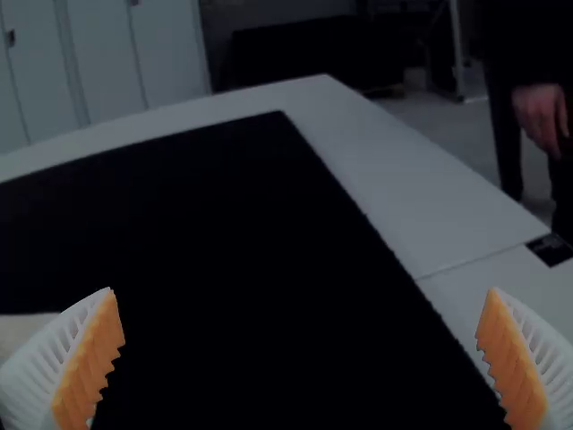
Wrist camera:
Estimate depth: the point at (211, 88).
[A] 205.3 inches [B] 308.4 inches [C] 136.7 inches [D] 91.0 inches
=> [C]
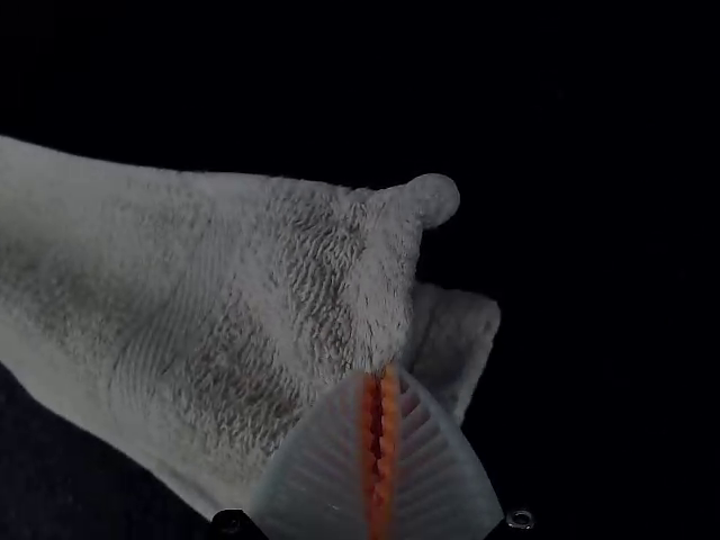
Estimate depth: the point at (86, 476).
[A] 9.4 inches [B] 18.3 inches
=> [A]
